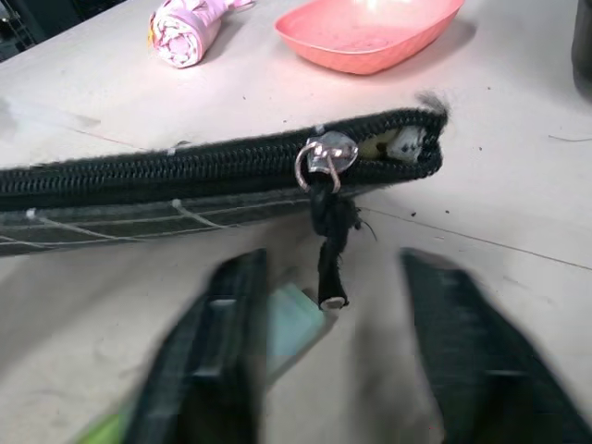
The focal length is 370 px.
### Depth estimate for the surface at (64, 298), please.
7.5 inches.

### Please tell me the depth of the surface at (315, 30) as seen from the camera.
13.2 inches.

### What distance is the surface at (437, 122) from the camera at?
3.2 inches.

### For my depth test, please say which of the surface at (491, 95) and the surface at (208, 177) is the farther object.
The surface at (491, 95).

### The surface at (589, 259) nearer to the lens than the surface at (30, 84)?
Yep.

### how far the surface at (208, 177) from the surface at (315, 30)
12.1 inches.

